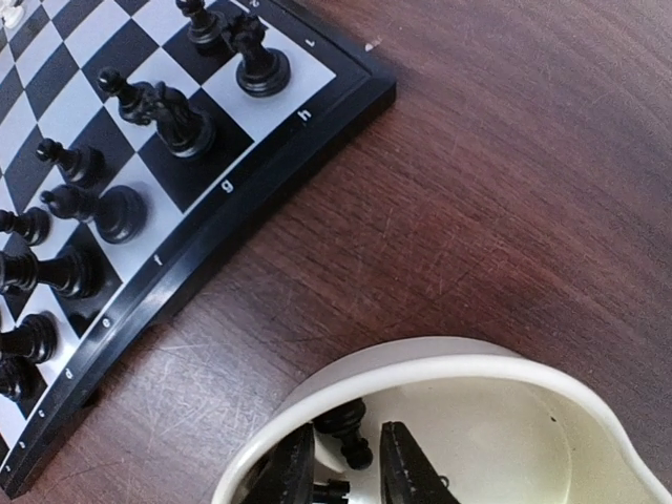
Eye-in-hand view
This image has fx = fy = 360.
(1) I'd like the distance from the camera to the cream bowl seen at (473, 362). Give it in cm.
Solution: About 6.9 cm.
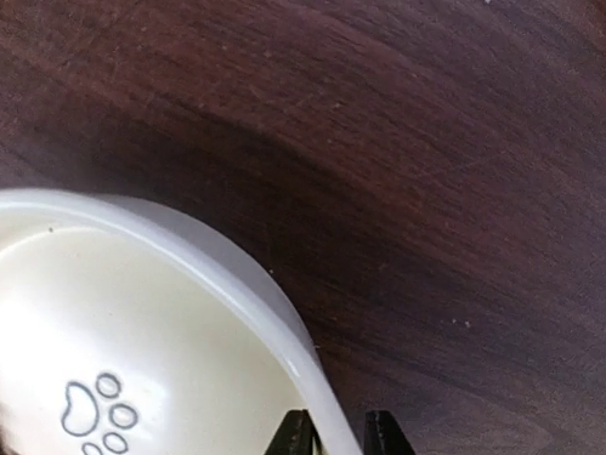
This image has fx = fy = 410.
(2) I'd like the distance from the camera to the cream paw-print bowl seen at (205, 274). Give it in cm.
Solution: About 6.9 cm.
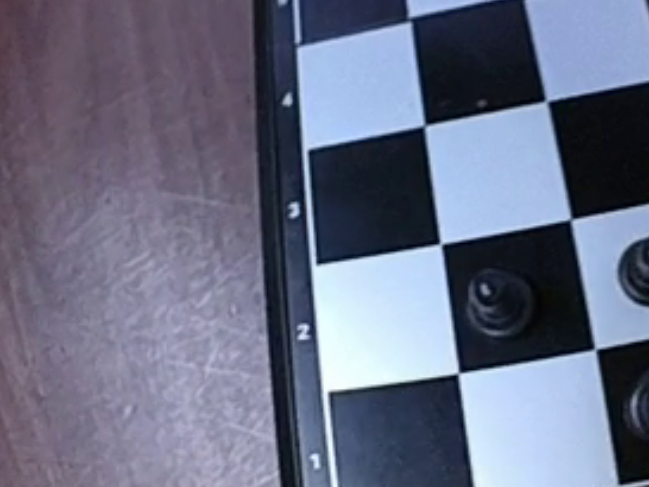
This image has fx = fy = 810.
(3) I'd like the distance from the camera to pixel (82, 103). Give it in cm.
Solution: About 25.9 cm.
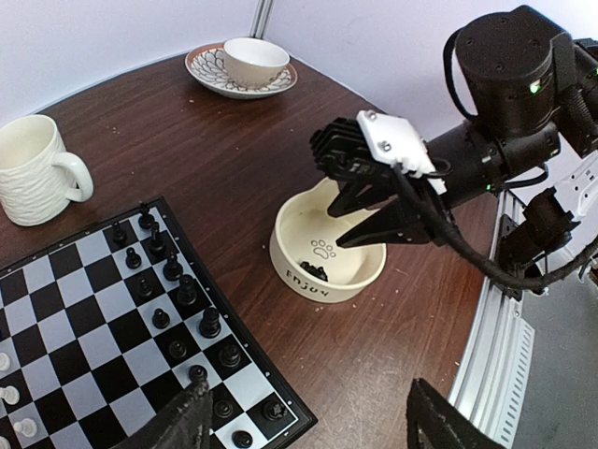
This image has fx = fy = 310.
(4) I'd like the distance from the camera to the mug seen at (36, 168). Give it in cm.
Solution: About 22.2 cm.
